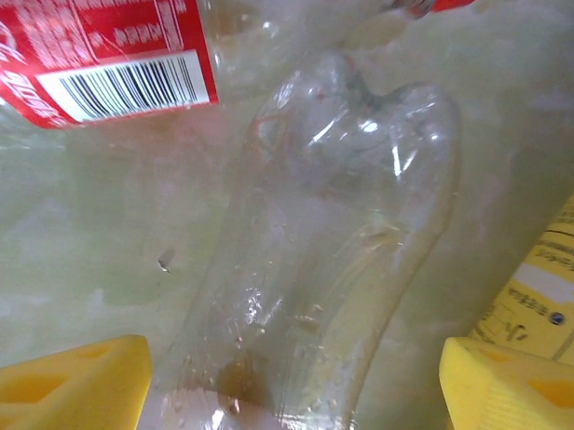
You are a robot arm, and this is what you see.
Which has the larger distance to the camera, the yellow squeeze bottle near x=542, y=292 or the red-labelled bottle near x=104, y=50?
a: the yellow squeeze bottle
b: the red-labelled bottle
a
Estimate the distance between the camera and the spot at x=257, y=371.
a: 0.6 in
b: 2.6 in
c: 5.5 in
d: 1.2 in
c
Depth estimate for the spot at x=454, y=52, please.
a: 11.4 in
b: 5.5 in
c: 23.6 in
b
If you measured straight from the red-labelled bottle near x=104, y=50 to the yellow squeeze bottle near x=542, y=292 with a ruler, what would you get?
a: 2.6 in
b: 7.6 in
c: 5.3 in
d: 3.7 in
c
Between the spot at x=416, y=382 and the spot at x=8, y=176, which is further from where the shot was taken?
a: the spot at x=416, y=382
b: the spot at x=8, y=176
a
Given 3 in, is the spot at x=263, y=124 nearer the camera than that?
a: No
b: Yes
a
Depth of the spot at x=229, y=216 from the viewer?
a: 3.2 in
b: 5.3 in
b
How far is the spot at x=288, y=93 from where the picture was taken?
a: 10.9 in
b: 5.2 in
b
